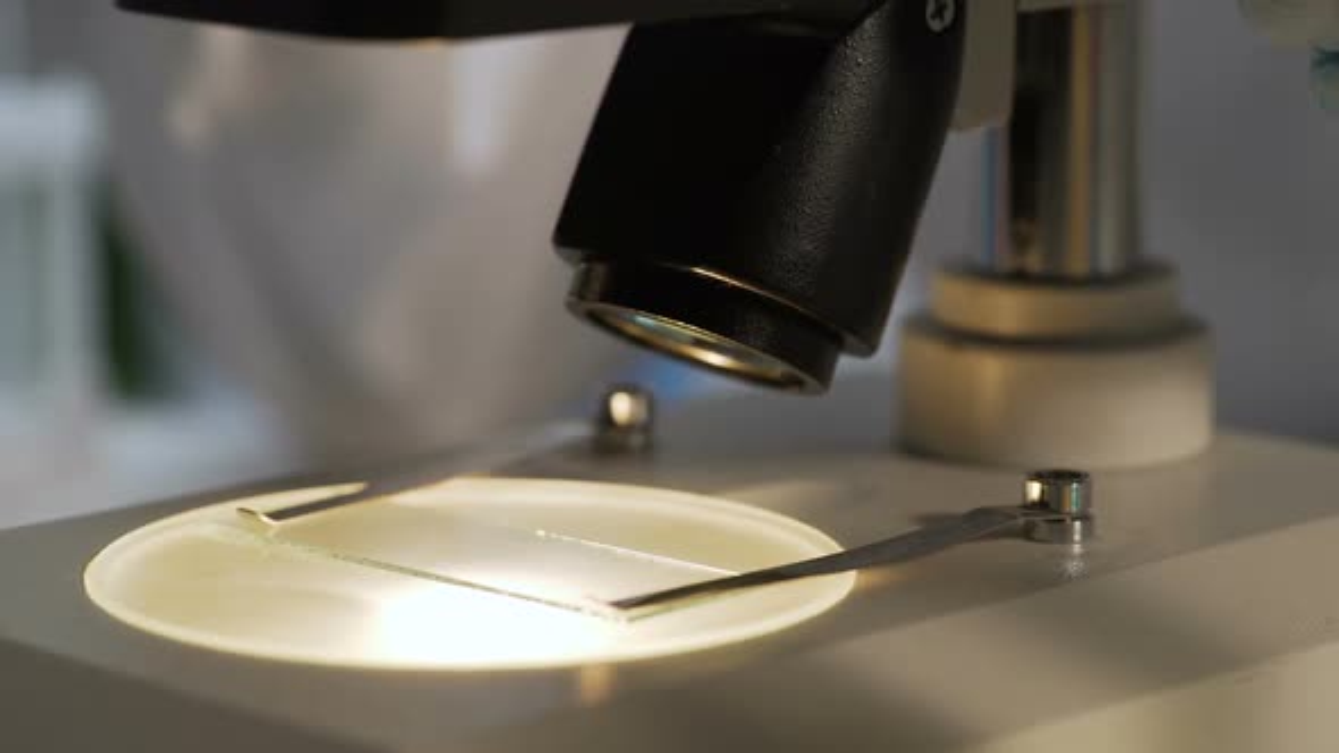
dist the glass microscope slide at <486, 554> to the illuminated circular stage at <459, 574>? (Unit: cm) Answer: 0.8 cm
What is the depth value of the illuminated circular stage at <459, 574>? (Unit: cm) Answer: 46.2 cm
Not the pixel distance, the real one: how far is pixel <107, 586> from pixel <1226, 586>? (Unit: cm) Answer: 13.8 cm
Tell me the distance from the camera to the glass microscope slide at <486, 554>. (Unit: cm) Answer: 46.9 cm
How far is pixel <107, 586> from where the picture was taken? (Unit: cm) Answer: 45.2 cm
